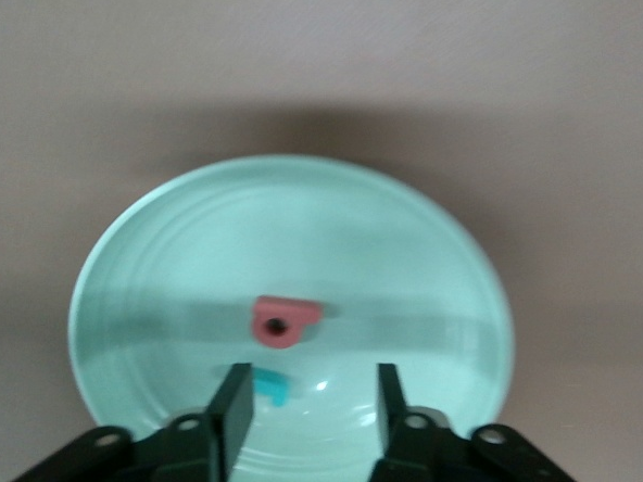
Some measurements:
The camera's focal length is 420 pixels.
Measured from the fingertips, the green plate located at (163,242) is 9 cm away.
